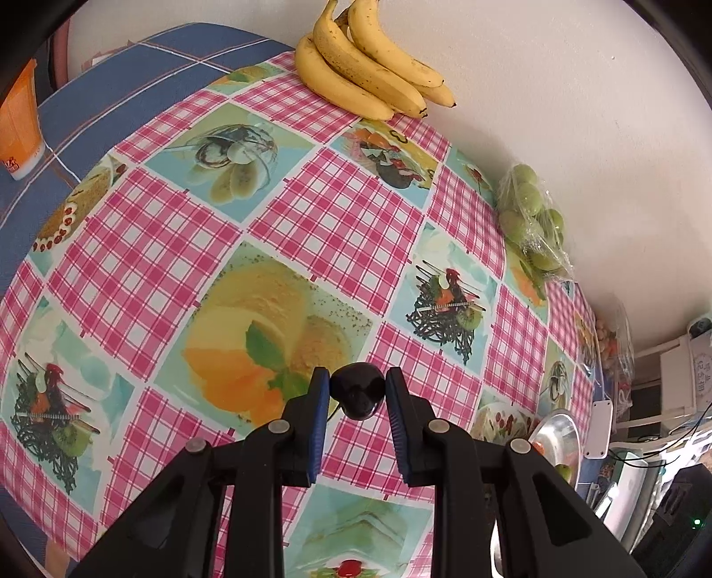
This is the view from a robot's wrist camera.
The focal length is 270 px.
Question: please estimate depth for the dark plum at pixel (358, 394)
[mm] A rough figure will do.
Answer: 115mm

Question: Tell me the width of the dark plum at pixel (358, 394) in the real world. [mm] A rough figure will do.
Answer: 24mm

